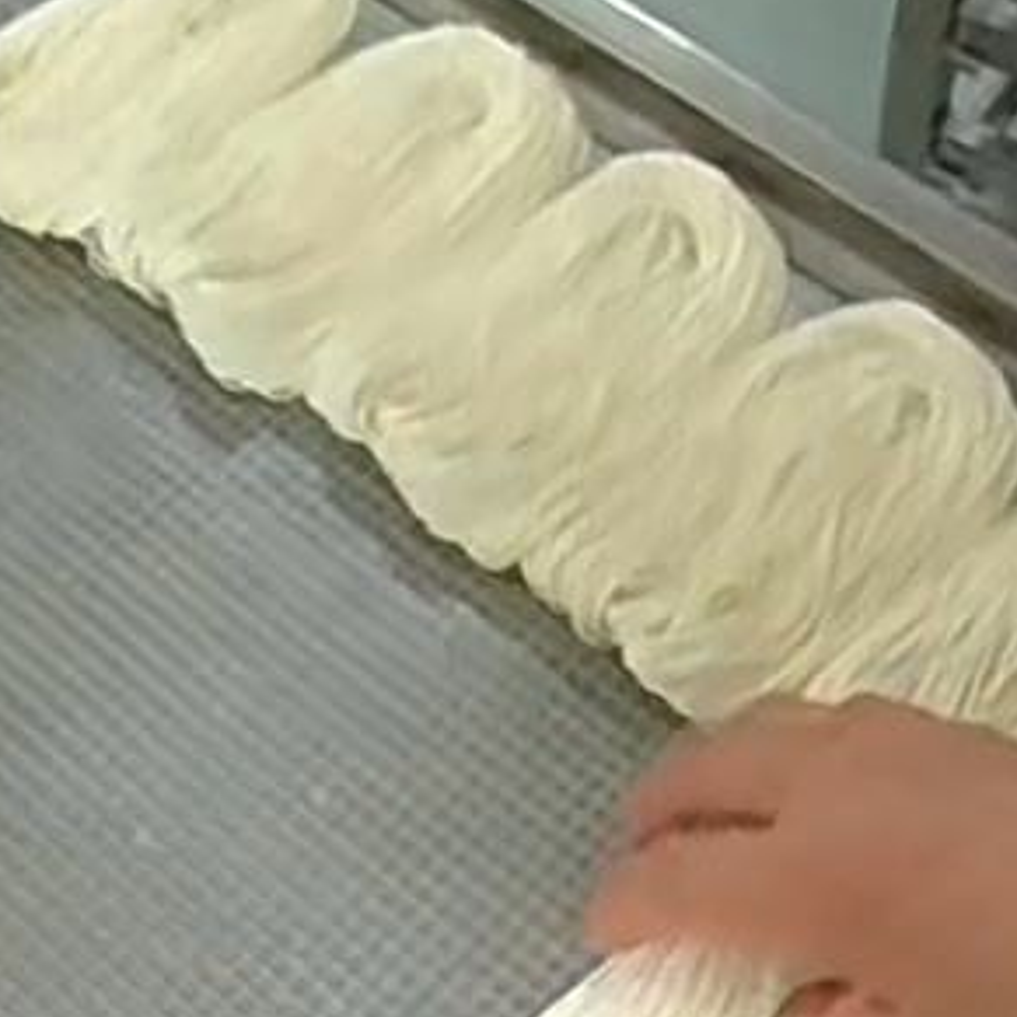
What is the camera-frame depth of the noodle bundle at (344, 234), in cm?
64.6
